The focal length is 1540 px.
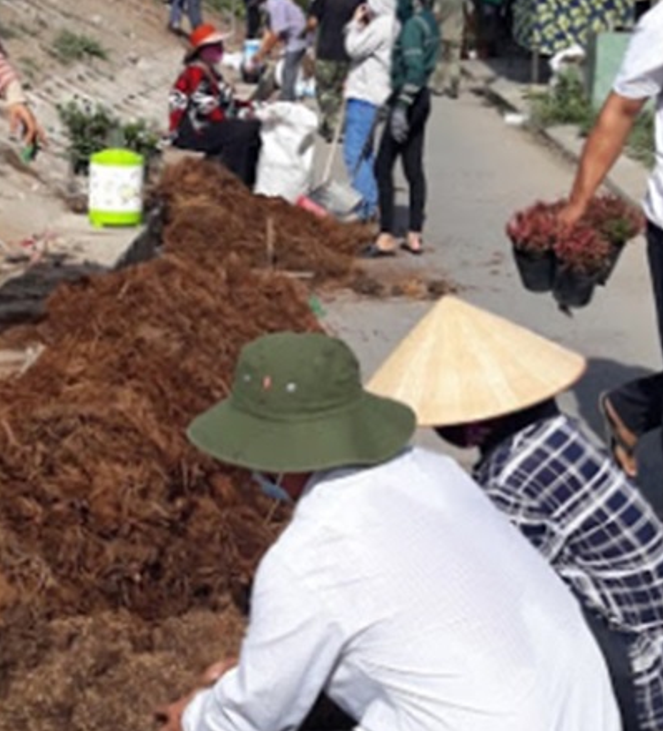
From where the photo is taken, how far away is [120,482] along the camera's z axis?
173 inches

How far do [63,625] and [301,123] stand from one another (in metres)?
7.35

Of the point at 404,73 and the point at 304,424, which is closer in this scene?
the point at 304,424

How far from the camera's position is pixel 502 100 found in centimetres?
2331

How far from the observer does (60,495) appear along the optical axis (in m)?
4.33

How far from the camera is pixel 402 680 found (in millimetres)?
2949

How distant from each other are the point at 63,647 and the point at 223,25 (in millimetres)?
32419

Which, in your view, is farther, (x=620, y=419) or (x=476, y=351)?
(x=620, y=419)

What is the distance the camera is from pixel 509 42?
3333 cm

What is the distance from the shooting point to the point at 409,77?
33.1 ft

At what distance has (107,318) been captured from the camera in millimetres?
6182

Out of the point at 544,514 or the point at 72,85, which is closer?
the point at 544,514

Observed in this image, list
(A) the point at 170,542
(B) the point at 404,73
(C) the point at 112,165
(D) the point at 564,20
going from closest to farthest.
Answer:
(A) the point at 170,542
(C) the point at 112,165
(B) the point at 404,73
(D) the point at 564,20

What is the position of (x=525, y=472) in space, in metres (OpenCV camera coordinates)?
(0.44, 0.24, 3.51)

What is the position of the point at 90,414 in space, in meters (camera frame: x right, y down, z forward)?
(-0.74, 0.15, 4.65)

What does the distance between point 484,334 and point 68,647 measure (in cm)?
133

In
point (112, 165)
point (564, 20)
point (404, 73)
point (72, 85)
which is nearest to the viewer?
point (112, 165)

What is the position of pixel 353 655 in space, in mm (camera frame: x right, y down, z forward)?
(41, 560, 2969)

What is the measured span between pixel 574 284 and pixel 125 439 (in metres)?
1.82

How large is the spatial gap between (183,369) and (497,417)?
2370 mm

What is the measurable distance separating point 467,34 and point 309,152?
22853mm

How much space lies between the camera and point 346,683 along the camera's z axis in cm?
308

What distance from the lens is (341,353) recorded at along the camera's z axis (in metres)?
3.03
